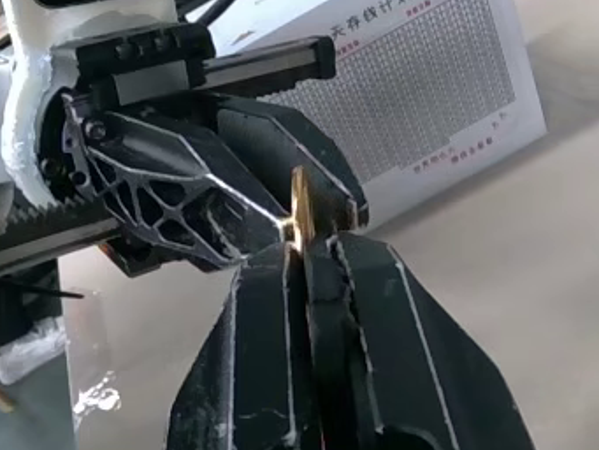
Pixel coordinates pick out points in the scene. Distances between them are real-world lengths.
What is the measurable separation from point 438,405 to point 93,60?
0.418 feet

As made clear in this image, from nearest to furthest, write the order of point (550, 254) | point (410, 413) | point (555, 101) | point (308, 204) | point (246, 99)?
1. point (410, 413)
2. point (308, 204)
3. point (246, 99)
4. point (550, 254)
5. point (555, 101)

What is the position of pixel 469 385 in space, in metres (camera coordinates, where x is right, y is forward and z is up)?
(0.016, 0.067, -0.015)

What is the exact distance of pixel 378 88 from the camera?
1.346 ft

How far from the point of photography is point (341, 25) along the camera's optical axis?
1.286 feet

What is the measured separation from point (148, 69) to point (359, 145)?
26.8 centimetres

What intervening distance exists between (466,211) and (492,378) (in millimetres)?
379

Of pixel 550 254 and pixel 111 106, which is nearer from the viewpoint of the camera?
pixel 111 106

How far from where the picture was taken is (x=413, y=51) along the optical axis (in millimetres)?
404

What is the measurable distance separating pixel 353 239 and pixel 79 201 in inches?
5.00

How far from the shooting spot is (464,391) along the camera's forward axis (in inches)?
2.60

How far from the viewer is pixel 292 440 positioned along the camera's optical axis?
6.2cm

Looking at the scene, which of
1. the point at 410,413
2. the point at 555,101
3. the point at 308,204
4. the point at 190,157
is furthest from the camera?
the point at 555,101

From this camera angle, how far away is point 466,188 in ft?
1.490

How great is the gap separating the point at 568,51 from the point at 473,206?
197mm

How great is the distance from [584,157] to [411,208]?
4.36 inches

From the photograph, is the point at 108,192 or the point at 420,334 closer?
the point at 420,334

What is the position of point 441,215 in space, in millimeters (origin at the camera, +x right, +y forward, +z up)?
(88, 441, 6)

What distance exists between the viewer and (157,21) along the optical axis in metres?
0.181

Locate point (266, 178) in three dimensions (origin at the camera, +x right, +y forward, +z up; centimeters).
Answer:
(-0.7, 13.9, 0.9)

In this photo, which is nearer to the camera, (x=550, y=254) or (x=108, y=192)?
(x=108, y=192)

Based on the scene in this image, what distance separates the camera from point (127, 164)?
5.75 inches

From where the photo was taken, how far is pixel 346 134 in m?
0.420
